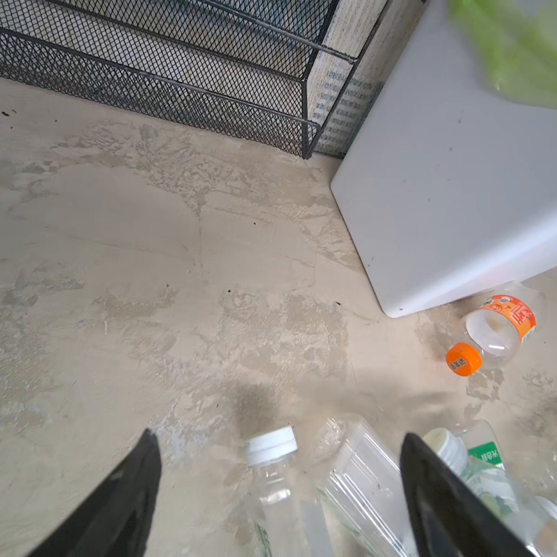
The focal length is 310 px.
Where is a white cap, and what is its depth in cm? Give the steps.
Position in the image: (271, 445)
Endpoints: (246, 454), (295, 438)
Apparent size = √((295 − 246)² + (454 − 438)²) = 52 px
Real size ≈ 3.8 cm
Distance = focal length × real size / apparent size = 310 × 3.8 / 52 = 22.7 cm
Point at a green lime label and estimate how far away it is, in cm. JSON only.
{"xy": [484, 453], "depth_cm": 28.9}
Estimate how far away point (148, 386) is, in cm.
26.8
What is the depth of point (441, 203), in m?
0.28
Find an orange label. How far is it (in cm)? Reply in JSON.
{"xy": [503, 304], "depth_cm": 36.7}
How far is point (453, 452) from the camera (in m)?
0.24
